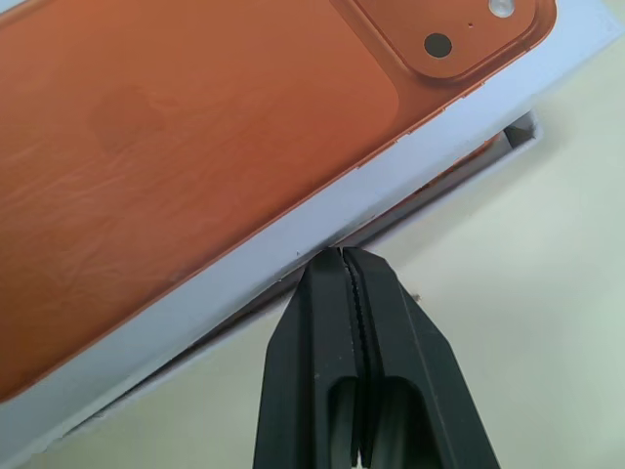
1. How far is the spot at (165,253) from where the picture was taken in centimeters?
8.9 cm.
2. Depth estimate for the spot at (177,226), please. Give it in centimeters.
9.0 cm.
3. How far back from the lens is the spot at (347,285) in centimeters?
7.7 cm.
4. distance from the spot at (347,285) to the spot at (165,253) in centimeters?
4.3 cm.
